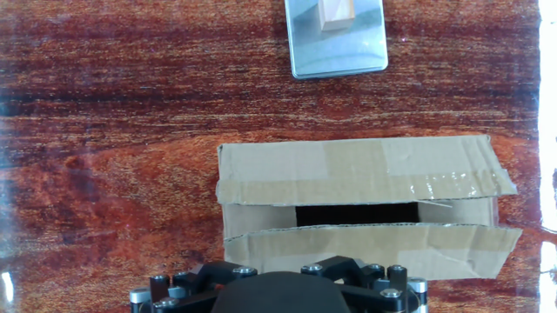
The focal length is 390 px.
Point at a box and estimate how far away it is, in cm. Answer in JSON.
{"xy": [441, 173], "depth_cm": 28.5}
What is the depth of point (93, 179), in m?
0.445
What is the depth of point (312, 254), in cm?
28.5
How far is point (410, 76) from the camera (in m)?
0.447
